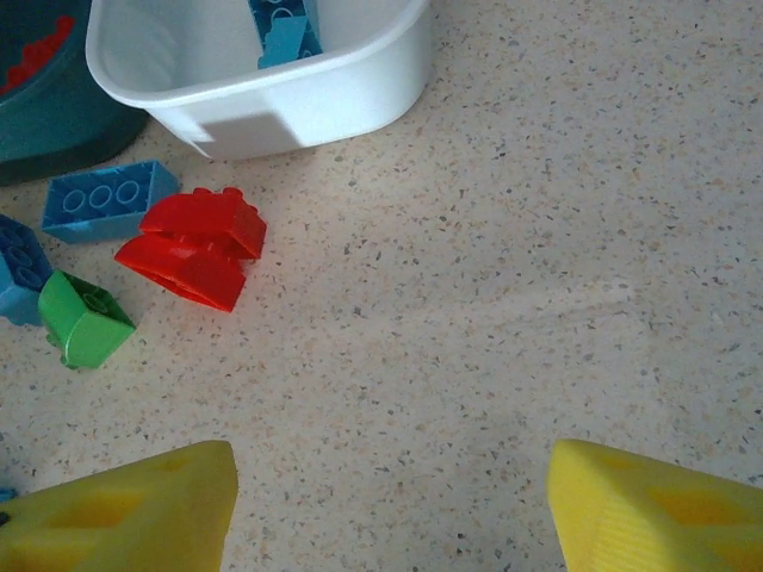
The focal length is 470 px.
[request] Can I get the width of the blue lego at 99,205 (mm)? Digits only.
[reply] 36
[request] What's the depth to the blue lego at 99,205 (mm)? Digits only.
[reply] 242
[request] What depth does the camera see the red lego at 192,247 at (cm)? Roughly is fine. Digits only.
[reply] 20
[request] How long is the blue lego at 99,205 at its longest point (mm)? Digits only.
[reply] 68
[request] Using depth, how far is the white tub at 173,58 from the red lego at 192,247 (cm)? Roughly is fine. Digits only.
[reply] 14
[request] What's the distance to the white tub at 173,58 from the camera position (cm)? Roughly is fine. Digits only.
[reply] 27
